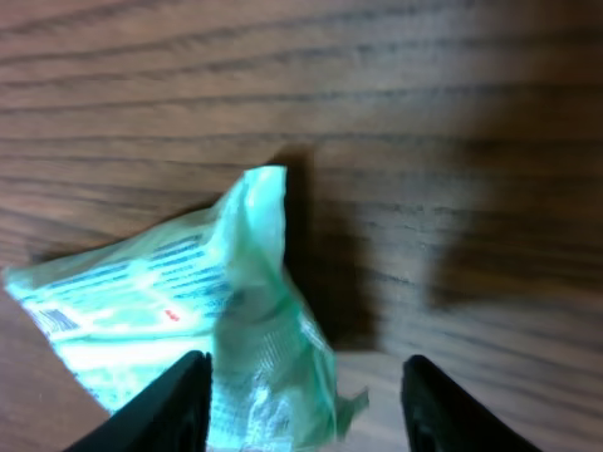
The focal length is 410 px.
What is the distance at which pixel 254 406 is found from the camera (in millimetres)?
104

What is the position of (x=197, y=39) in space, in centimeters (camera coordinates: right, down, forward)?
(-2.4, -4.3, 9.4)

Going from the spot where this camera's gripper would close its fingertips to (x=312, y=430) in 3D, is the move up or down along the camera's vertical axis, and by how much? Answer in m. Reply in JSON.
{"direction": "down", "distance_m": 0.018}

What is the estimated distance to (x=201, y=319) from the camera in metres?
0.11

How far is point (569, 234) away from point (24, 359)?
0.791ft

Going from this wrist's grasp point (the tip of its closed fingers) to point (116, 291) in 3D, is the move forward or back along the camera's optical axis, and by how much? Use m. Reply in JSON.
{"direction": "forward", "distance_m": 0.024}

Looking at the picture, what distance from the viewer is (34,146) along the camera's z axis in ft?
0.43

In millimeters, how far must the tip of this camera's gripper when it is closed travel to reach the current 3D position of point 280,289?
21

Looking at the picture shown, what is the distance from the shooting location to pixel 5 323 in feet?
0.64

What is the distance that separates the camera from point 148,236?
117 millimetres

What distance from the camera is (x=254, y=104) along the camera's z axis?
9.6 cm

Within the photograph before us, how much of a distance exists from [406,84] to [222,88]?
0.04 m

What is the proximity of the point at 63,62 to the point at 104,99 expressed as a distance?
0.01 meters

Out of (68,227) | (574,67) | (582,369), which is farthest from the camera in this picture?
(68,227)

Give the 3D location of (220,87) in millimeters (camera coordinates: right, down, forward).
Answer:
(-19, -33, 97)

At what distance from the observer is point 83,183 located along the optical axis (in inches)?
5.15

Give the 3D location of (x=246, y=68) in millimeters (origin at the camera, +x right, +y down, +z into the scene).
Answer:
(-12, -36, 93)

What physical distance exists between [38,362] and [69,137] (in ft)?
0.45

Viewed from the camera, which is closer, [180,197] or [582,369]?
[582,369]

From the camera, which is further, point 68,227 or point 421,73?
point 68,227

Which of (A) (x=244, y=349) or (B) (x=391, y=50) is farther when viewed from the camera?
(A) (x=244, y=349)

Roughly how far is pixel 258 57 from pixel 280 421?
88mm

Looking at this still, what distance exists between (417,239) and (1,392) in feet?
0.86

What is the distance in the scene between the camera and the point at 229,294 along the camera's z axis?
0.333ft

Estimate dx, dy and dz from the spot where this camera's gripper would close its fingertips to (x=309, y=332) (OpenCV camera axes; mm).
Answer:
(0, -8, 8)

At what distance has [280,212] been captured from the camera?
0.323 feet

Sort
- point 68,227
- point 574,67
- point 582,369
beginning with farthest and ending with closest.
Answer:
point 68,227, point 582,369, point 574,67
